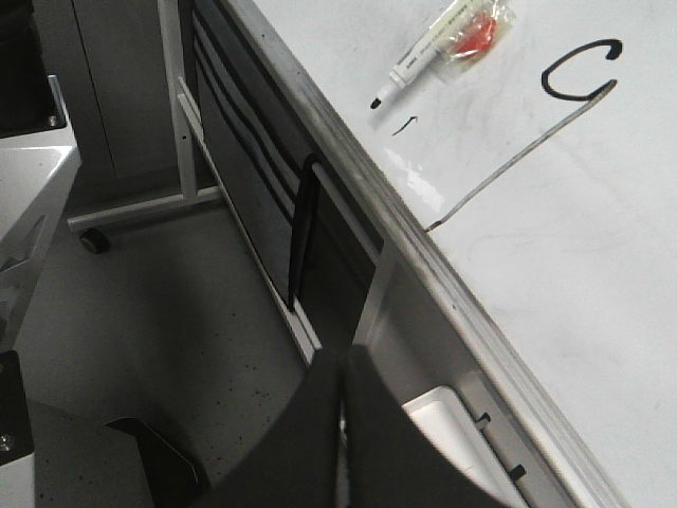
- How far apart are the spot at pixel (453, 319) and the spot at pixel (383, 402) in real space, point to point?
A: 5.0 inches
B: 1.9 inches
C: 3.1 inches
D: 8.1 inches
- D
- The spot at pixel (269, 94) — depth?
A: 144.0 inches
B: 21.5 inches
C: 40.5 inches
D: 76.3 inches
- B
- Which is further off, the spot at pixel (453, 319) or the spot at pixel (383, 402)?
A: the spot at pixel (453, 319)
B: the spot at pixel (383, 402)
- A
